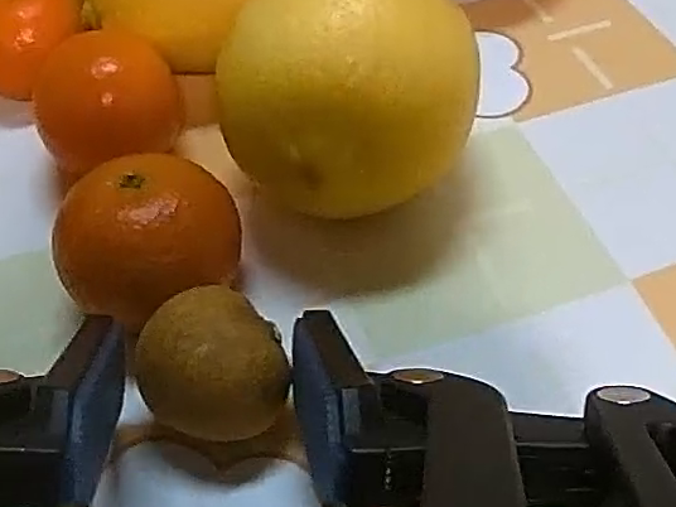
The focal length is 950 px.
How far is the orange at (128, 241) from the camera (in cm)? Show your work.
Real span ≈ 3.8 cm
Opposite edges: (58, 276), (229, 192)
Span in the image = √((229 - 58)² + (276 - 192)²) = 191 px
Depth = focal length × real span / span in the image = 950 × 3.8 / 191 = 18.9 cm
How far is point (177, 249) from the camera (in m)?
0.177
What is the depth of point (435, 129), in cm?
18.1
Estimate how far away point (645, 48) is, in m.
0.234
